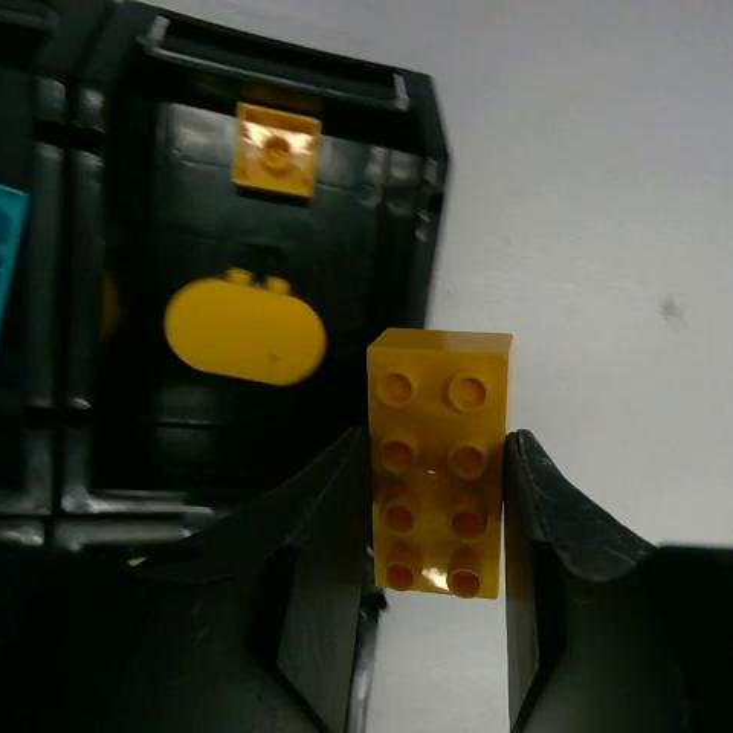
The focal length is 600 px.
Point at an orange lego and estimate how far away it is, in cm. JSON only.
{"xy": [437, 382], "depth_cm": 13.1}
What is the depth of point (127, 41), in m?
0.20
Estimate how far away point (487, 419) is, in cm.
13.2
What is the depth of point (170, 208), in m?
0.26
